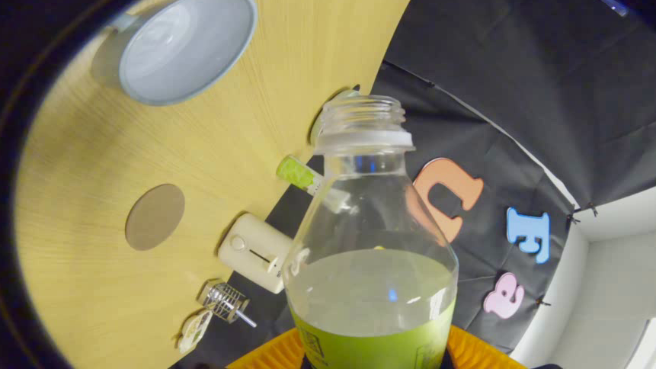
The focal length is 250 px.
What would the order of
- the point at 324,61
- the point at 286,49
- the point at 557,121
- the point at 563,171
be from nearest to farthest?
the point at 286,49 → the point at 324,61 → the point at 557,121 → the point at 563,171

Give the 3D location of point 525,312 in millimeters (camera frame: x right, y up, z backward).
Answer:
(938, -692, -738)

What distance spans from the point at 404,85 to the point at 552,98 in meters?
0.642

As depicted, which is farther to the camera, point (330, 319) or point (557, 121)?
point (557, 121)

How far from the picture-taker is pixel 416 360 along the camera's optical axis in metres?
0.060

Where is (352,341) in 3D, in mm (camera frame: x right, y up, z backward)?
(5, -56, -61)

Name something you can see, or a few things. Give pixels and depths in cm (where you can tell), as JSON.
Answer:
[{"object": "round brown coaster", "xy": [155, 216]}, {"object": "wooden table", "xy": [115, 133]}, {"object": "green-tipped tube", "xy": [298, 171], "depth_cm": 58.3}, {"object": "pale blue-grey cup", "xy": [186, 45]}, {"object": "clear uncapped bottle", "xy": [372, 270]}]

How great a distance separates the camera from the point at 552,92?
59.1 centimetres

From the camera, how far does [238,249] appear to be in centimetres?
50.5

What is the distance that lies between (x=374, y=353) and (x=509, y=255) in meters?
1.109

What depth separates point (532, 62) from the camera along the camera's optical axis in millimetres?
555

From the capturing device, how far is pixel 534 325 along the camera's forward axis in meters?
0.758

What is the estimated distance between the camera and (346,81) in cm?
68.5

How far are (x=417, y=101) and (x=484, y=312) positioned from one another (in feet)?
3.589

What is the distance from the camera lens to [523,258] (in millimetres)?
807

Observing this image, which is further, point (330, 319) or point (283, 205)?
point (283, 205)

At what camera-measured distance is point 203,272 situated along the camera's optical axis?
2.008 feet

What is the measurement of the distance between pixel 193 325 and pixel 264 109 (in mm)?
776
